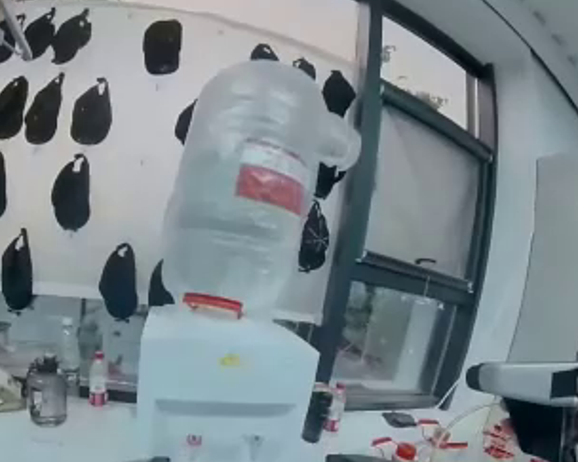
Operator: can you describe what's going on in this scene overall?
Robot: it's a tilted indoor view with a water cooler in the middle, near a dark-framed window. lots of black shapes are spread across a pale backdrop behind it, and a few bottles and other items sit around the lower part of the view.
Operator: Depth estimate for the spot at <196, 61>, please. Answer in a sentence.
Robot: It's roughly 108.5 centimetres from the lens.
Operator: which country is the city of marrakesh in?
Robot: morocco
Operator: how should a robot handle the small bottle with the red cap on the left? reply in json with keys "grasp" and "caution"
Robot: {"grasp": "close the gripper gently around the middle of the bottle and keep it upright", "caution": "don't squeeze hard, and avoid knocking the jar and bottle beside it"}
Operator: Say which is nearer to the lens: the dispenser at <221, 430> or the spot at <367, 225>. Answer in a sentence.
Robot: It's the dispenser at <221, 430>.
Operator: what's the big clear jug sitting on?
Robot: a white water dispenser
